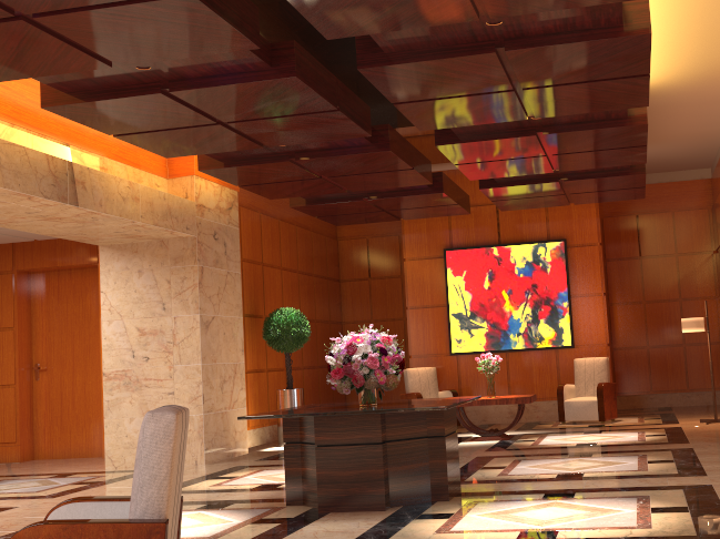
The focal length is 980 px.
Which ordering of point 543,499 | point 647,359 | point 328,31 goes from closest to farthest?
point 328,31 < point 543,499 < point 647,359

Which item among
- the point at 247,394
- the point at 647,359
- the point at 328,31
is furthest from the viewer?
the point at 647,359

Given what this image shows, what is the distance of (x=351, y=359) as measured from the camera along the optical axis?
7.78m

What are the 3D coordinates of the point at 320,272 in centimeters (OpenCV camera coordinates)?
(-70, 5, 1766)

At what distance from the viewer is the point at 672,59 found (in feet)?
34.4

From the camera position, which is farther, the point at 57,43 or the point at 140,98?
the point at 140,98

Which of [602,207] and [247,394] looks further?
[602,207]

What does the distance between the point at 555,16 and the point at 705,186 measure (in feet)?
37.7

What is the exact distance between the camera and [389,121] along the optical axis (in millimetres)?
12648

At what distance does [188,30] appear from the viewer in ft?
21.0

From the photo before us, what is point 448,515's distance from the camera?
6839 mm

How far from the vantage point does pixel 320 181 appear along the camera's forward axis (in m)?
11.8

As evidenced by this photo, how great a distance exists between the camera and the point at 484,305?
15.7m

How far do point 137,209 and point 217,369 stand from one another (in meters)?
2.60

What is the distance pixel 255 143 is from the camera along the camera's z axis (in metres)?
9.69

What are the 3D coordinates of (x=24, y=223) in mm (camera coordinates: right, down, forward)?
(-3449, -477, 10443)

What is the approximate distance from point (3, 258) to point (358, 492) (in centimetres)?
884

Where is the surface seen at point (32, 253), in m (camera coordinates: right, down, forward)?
(-4.59, -0.23, 14.22)

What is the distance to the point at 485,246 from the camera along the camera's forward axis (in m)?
15.8

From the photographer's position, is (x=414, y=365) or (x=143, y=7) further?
(x=414, y=365)

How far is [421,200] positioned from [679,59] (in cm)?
426

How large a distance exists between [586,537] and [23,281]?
425 inches

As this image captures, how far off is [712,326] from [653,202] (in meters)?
2.43
